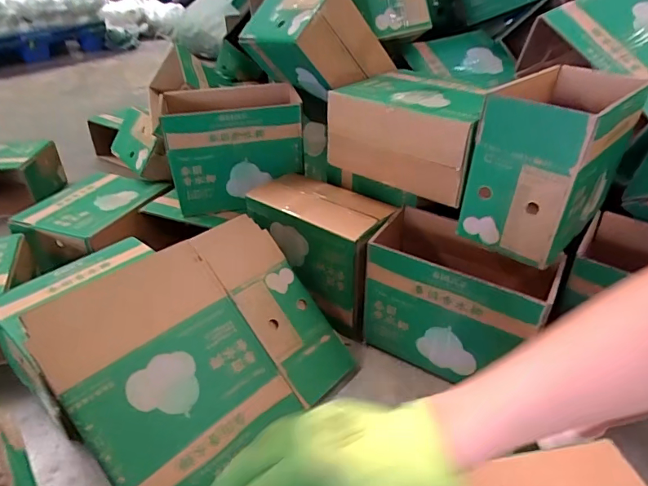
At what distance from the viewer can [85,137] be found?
1.568 metres

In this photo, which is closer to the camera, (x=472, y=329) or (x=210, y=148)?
(x=472, y=329)

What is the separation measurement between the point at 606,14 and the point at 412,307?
66.2 cm

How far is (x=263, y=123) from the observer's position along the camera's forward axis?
868 mm

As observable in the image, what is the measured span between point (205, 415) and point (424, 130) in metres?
0.516

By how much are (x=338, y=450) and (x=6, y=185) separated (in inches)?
52.42

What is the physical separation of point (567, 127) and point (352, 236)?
342mm

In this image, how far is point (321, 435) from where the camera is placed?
0.293m

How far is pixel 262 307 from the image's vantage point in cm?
74.5

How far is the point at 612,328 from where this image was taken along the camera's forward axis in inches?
11.37

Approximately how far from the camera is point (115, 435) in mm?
571

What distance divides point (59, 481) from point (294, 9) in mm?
841

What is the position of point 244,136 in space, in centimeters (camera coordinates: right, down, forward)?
(-15.2, -20.4, 88.0)

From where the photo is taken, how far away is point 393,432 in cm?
29.2

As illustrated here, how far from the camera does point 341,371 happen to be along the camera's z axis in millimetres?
757

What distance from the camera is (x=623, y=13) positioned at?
0.859 metres

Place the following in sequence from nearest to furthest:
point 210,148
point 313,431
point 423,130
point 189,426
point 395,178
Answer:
1. point 313,431
2. point 189,426
3. point 423,130
4. point 395,178
5. point 210,148

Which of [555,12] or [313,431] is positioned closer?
[313,431]

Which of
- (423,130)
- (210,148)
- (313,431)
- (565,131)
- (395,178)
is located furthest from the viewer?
(210,148)

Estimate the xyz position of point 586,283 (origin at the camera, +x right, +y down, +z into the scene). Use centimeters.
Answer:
(41.0, 6.3, 71.9)

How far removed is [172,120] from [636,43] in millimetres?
811

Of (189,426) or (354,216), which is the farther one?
(354,216)

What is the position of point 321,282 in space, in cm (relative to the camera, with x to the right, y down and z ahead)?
(-0.5, 7.2, 83.1)
